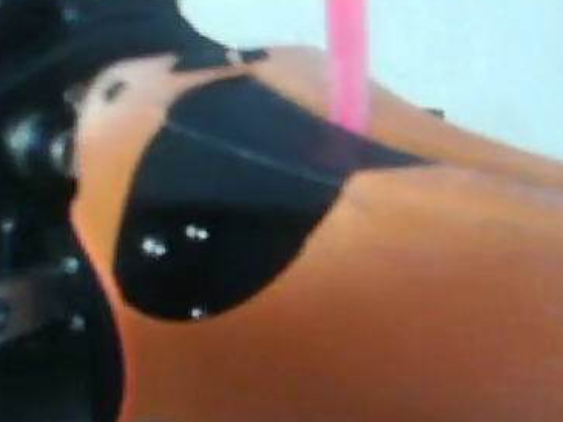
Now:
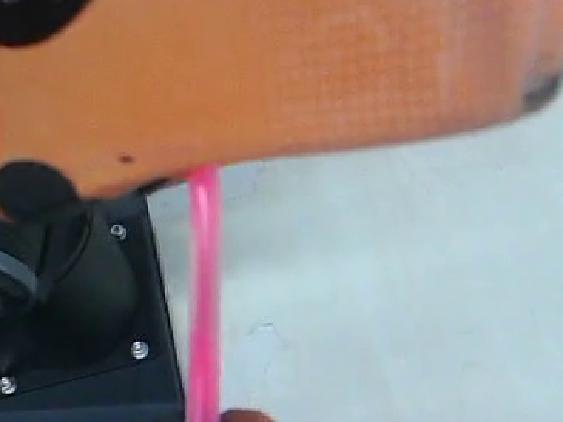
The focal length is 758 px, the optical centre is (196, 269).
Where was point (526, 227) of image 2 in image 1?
out of view
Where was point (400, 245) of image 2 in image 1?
hidden
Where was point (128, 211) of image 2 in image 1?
hidden
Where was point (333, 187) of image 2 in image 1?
hidden
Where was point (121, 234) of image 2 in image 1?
hidden
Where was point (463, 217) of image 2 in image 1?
hidden
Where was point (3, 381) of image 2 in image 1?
out of view
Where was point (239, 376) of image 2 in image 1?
out of view
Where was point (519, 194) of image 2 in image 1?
out of view
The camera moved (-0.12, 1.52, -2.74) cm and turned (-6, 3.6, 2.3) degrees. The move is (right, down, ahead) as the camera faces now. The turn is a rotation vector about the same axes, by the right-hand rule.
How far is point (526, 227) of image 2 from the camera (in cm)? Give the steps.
Same point in image 1: out of view, so can't triangulate
Depth ≈ 41.5 cm
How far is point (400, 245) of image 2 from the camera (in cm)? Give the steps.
Same point in image 1: hidden, so can't triangulate
Depth ≈ 42.4 cm
